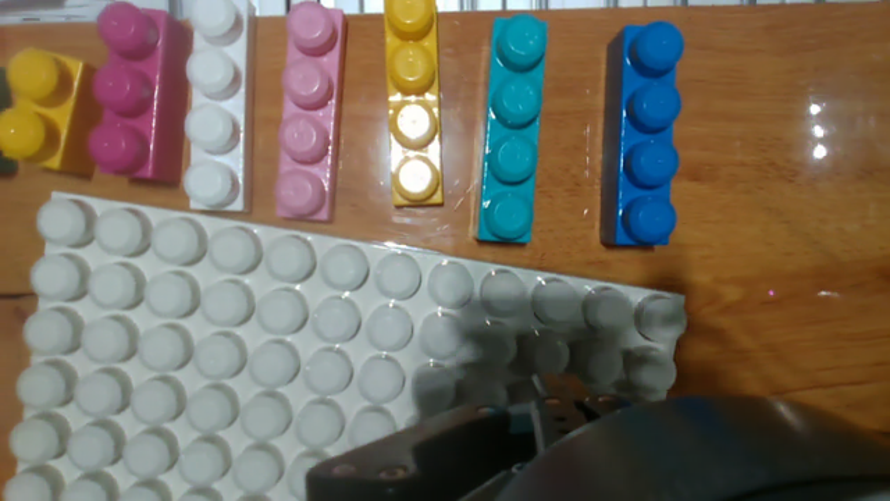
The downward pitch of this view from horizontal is 88 deg.
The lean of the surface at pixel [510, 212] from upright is 86 deg.
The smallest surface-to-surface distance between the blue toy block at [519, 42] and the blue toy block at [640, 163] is 4.5 cm.
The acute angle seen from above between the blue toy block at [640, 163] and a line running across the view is 88 deg.
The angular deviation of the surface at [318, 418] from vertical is 81 deg.
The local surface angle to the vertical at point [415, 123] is 84 deg.
